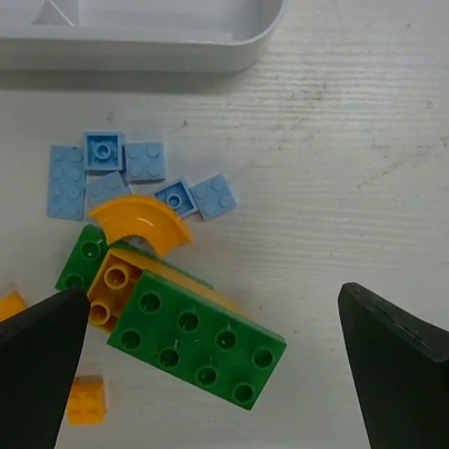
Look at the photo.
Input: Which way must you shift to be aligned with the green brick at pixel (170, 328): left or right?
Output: Left, that's it.
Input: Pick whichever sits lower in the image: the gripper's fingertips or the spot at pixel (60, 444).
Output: The spot at pixel (60, 444) is lower in the image.
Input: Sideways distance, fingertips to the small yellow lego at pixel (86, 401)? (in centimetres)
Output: About 6.0 cm left, I think.
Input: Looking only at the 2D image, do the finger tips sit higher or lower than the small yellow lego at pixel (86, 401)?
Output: The finger tips are higher in the 2D image.
